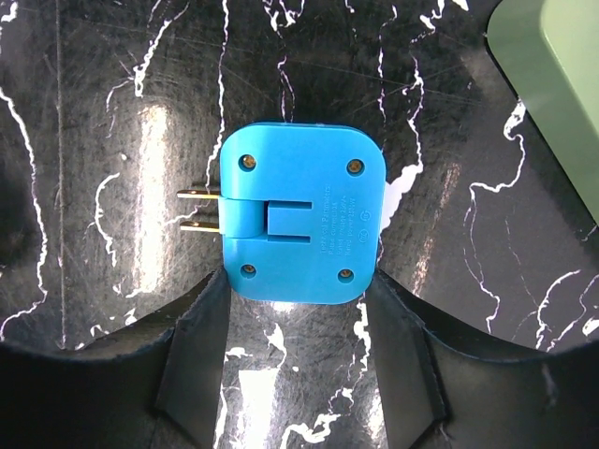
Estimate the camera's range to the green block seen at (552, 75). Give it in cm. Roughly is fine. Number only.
10
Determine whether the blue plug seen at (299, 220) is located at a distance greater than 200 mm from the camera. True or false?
False
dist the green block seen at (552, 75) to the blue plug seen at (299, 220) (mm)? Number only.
86
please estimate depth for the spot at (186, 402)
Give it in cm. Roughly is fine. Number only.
9
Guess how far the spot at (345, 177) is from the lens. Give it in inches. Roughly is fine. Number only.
5
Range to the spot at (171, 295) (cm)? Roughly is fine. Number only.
16
